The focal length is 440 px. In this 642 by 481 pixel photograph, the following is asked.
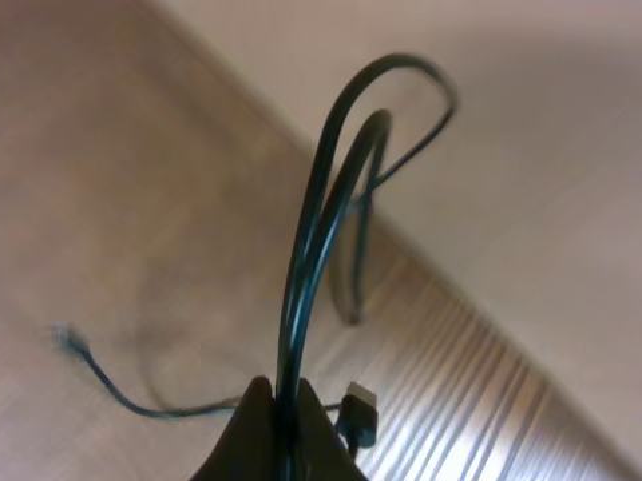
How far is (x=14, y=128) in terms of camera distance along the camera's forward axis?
0.25 metres

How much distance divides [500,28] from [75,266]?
251 mm

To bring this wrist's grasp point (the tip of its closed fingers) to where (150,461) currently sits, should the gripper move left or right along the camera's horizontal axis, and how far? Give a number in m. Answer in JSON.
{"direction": "left", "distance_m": 0.084}

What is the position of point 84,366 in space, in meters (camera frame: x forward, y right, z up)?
(0.228, -0.131, -0.070)

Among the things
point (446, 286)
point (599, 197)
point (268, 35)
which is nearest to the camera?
point (599, 197)

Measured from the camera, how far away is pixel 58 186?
0.25 metres

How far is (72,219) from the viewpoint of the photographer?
0.806 feet

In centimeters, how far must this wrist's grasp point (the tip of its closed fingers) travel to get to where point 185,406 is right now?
17.4

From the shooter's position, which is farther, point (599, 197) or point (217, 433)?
point (217, 433)

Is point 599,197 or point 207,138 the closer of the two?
point 599,197

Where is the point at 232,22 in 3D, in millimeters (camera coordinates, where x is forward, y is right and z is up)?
(281, -59, 145)

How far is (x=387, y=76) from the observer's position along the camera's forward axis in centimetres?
24.6

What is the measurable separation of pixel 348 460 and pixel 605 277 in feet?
0.79

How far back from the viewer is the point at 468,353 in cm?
31.7

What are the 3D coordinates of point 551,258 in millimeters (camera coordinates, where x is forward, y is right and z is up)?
(259, 131, -10)

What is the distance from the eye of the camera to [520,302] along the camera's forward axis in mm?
297

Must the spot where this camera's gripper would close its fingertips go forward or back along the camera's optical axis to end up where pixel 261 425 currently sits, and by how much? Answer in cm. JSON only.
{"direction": "back", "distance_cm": 2.5}

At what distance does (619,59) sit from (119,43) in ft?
0.93

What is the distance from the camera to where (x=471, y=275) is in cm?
31.0

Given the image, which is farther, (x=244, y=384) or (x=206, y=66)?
(x=206, y=66)

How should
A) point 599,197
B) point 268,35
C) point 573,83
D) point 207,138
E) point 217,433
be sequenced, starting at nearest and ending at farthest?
point 573,83 → point 599,197 → point 217,433 → point 268,35 → point 207,138

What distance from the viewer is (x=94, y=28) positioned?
28.2 centimetres

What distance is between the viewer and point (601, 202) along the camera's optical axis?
0.22 metres

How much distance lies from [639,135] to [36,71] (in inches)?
12.99

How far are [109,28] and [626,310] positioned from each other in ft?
1.20

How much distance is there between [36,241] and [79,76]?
11.3 centimetres

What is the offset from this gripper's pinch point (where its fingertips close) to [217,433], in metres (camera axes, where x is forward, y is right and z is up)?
(0.150, -0.051, -0.077)
